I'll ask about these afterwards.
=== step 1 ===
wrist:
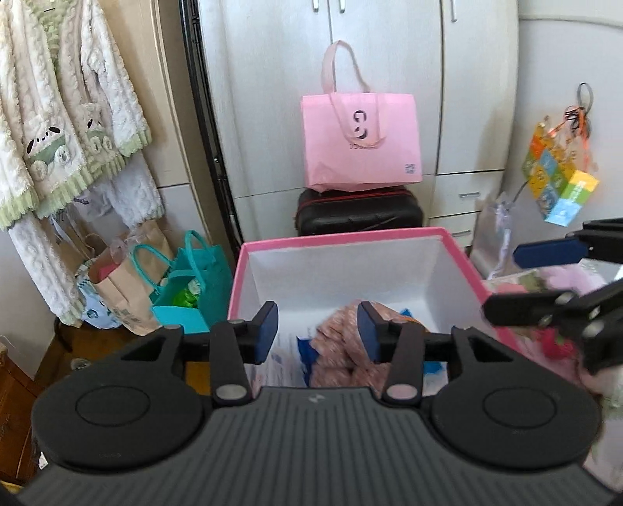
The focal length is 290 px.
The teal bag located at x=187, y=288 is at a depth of 86 cm.
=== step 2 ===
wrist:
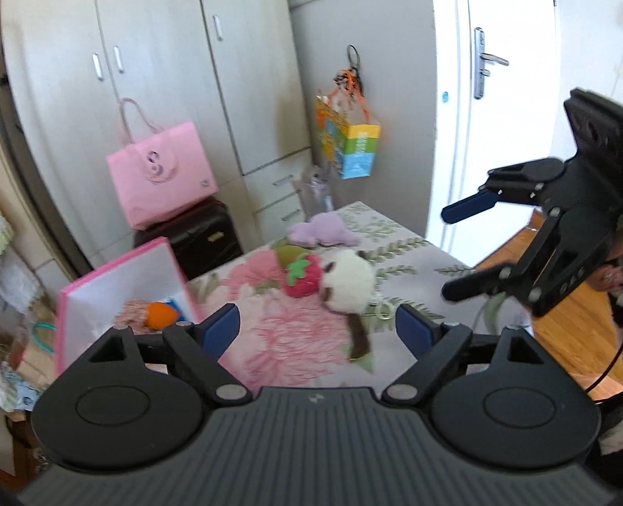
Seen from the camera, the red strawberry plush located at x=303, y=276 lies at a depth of 41 cm.
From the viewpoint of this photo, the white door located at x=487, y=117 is 74 cm away.
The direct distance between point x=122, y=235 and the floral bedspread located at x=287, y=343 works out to 87 cm.
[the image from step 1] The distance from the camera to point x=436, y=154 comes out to 91 cm.
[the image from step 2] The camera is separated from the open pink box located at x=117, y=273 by 36 cm.
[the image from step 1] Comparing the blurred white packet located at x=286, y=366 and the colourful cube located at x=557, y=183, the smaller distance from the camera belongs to the blurred white packet.
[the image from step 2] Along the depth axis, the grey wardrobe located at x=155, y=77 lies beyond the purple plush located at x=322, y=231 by 24 cm.
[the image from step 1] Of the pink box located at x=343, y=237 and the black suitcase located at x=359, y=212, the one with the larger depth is the black suitcase.
